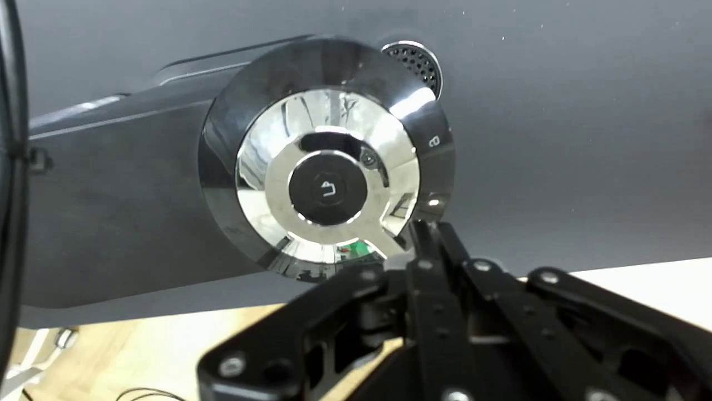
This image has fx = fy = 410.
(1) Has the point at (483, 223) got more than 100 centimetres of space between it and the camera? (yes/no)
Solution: no
